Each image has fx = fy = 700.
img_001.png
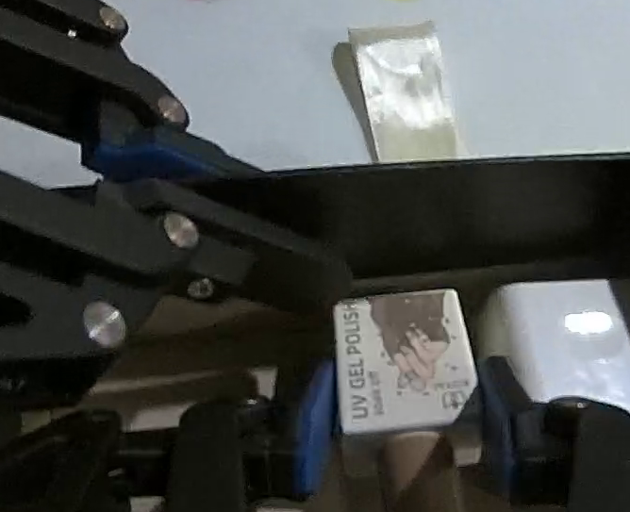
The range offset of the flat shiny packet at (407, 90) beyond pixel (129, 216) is 12.7 cm.
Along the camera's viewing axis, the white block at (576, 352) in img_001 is 16.3 cm out.
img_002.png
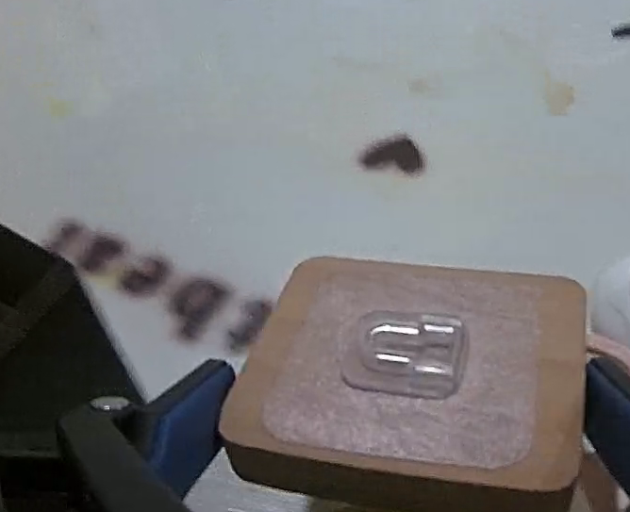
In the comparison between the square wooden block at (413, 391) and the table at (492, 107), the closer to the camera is the square wooden block.
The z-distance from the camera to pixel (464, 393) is 11.6 cm.
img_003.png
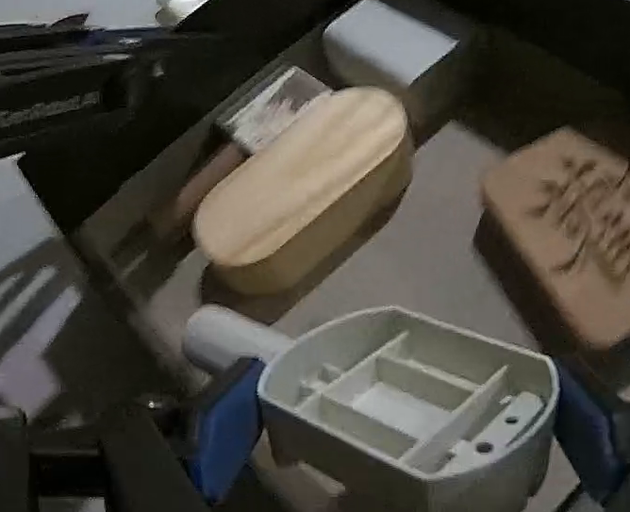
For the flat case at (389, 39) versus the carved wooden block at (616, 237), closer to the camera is the carved wooden block.
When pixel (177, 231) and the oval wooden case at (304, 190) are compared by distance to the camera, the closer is the oval wooden case at (304, 190).
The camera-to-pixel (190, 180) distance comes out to 28.1 cm.
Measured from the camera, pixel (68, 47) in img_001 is 13.0 cm away.
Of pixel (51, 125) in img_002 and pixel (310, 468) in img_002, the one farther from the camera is pixel (51, 125) in img_002.
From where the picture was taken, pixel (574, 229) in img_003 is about 21.1 cm away.
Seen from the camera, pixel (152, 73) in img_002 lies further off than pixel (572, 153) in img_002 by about 9.7 cm.
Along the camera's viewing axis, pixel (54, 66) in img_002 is 40.1 cm out.
